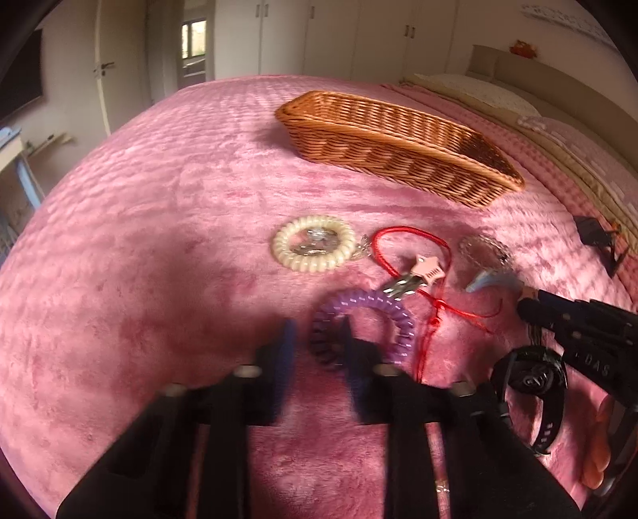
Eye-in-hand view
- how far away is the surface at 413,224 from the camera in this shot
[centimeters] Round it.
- 20 centimeters.
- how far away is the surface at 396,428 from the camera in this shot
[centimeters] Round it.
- 5 centimeters.
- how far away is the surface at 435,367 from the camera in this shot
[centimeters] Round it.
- 12 centimeters.
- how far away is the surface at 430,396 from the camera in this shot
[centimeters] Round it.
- 7 centimeters.
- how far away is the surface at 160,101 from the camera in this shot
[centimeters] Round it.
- 63 centimeters.
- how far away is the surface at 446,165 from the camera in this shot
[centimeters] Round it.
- 20 centimeters.
